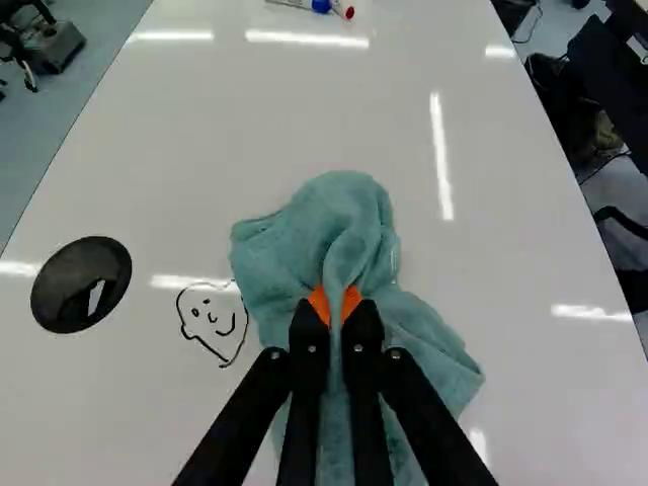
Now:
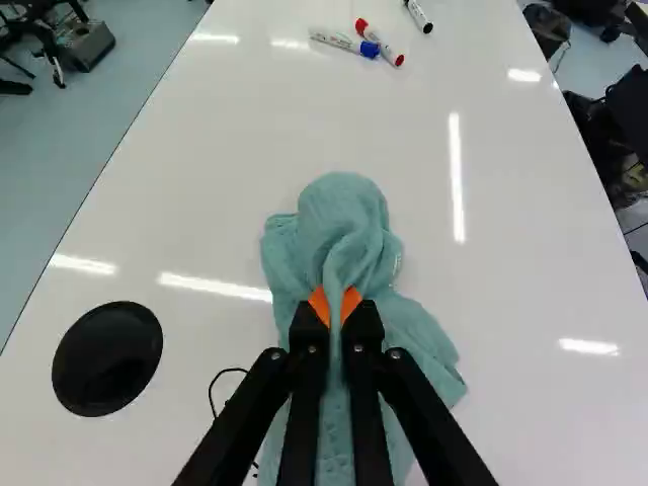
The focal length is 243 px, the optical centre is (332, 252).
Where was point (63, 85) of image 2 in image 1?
[35, 89]
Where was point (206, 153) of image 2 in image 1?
[166, 105]
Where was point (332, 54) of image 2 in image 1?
[286, 12]
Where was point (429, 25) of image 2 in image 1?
out of view
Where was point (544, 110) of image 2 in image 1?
[490, 49]
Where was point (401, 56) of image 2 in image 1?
[351, 7]
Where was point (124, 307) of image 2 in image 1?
[94, 239]
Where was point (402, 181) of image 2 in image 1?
[354, 117]
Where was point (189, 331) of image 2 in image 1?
[156, 254]
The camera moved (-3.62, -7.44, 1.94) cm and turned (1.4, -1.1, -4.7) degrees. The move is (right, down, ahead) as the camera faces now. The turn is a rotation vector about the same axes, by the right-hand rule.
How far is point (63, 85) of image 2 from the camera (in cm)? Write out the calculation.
Same point in image 1: (35, 89)
Lens distortion: too large to triangulate
Estimated depth ≈ 142.7 cm
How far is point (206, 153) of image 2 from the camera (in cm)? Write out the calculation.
Same point in image 1: (166, 105)
Lens distortion: small
With the camera's turn undone = (166, 105) rotated by (-1.4, 1.1, 4.7) degrees = (187, 102)
Parallax in y = 102 − 153 = -51 px
Pixels from centre = 102 − 252 = -150 px
Depth = (focal length × move down − pixels from centre × move ahead) / parallax = (243 × (-7.44) − (-150) × 1.94) / (-51) = (-1807.92 − (-291)) / (-51) = -1516.92 / (-51) = 29.7 cm
